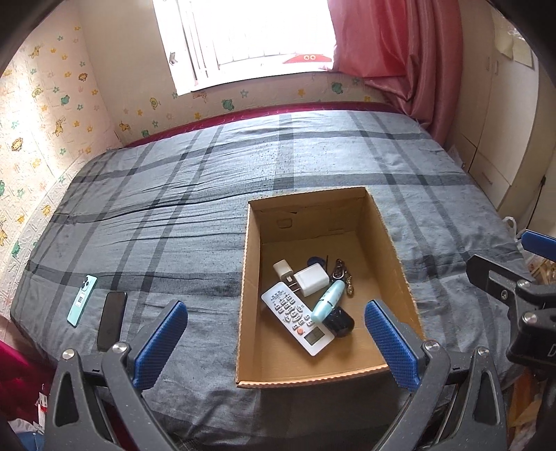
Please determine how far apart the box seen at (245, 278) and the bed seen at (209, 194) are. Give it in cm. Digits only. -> 40.1
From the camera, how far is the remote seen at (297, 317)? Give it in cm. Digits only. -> 31.8
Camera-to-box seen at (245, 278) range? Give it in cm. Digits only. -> 27.9
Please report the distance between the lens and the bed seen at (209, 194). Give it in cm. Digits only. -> 60.0
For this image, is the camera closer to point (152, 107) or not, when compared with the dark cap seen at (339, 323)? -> nope
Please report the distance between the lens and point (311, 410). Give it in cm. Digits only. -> 23.0
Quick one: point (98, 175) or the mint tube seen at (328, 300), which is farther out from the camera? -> point (98, 175)
